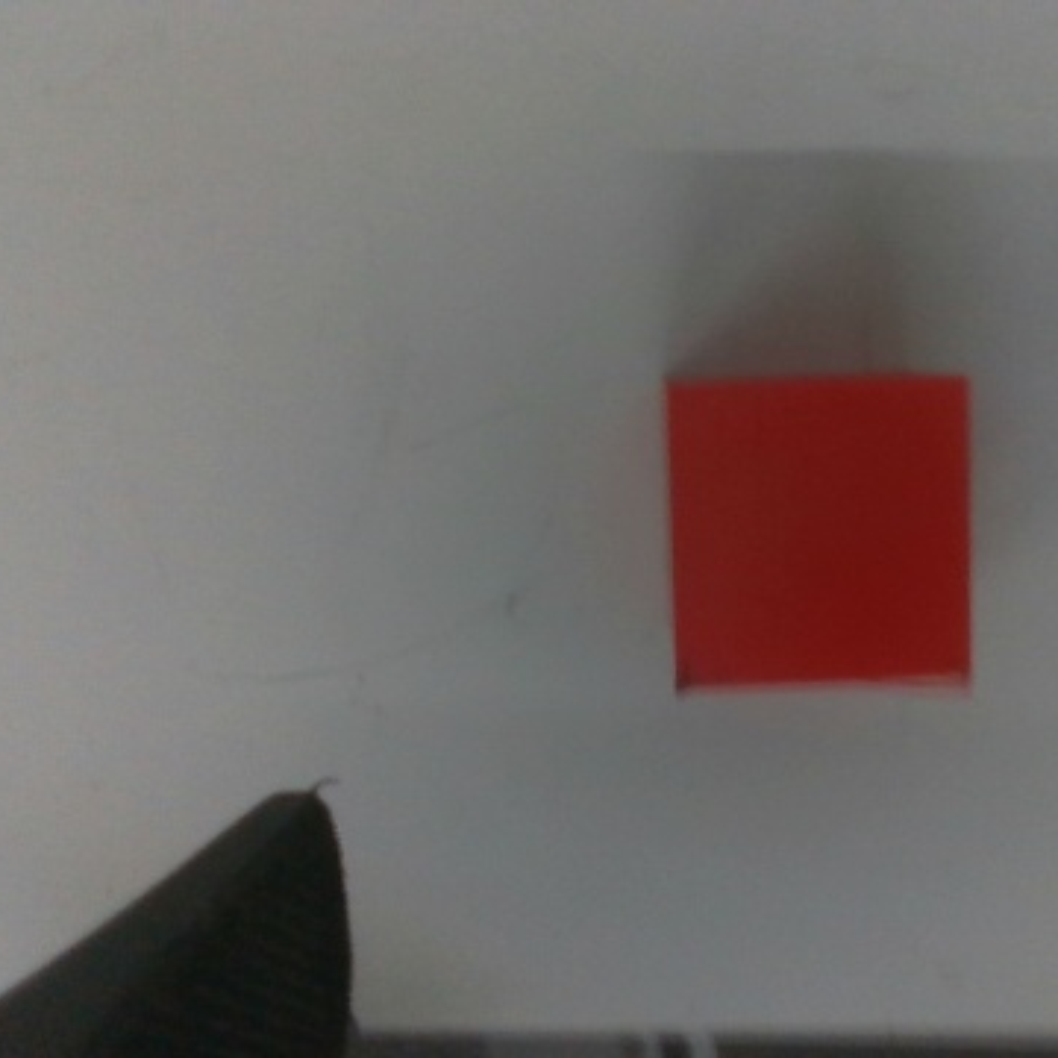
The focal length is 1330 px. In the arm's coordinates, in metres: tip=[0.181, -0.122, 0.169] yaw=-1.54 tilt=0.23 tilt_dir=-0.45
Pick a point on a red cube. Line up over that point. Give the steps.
Red cube: pixel (818, 533)
Where the gripper would land: (681, 644)
Error right in the picture ≈ 0.022 m
Error up in the picture ≈ 0.016 m
Picture right, in the arm's axes = (cos(yaw), sin(yaw)) = (cos(-1.54), sin(-1.54)) = (0.031, -1.000)
Picture up, in the arm's axes = (-sin(yaw), cos(yaw)) = (1.000, 0.031)
Move = error right · picture right + error up · picture up = 0.022 · (0.031, -1.000) + 0.016 · (1.000, 0.031) = (0.017, -0.022) m
Target = tip + move = (0.181, -0.122) + (0.017, -0.022) = (0.198, -0.144) m
Distance to move = √(0.017² + (-0.022)²) = 0.028 m
Lined up before moving (within 0.02 m)? 0.028 ≥ 0.02, so no
